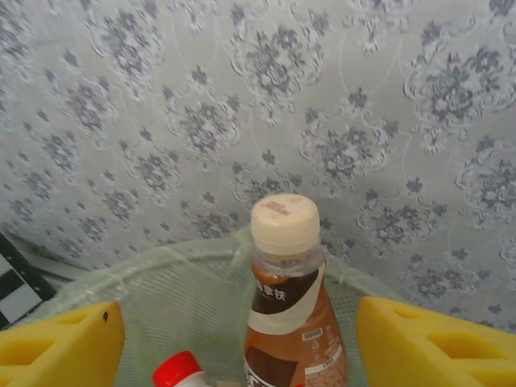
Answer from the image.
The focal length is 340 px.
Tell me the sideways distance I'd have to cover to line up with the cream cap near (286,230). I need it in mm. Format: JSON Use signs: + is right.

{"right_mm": 22}

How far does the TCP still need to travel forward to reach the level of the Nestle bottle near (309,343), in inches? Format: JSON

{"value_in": 2}

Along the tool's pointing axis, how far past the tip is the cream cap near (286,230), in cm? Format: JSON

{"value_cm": 6}

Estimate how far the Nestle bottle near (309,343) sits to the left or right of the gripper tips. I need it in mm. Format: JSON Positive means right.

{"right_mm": 36}

